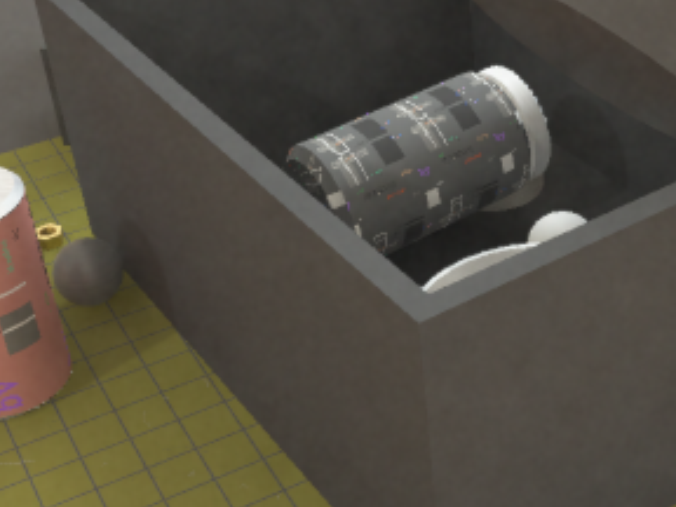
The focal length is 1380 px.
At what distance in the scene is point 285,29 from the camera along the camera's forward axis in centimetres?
87.3

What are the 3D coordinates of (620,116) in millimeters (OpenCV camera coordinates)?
(174, -84, 833)

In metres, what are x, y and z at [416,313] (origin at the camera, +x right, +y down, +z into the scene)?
(0.029, 0.022, 0.498)

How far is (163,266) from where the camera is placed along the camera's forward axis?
2.513 ft

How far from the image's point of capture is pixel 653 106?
659 mm

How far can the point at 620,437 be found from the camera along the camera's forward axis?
0.59 meters

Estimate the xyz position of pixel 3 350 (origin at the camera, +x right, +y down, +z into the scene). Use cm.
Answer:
(-16.7, 4.9, 71.6)

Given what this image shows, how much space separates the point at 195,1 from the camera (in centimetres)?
83.3

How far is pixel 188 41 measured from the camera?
84.3 cm

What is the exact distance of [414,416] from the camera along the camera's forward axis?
52.9 centimetres

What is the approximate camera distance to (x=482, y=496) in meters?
0.56

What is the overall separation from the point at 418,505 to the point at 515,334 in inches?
3.44

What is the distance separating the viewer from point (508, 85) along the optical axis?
2.596 ft
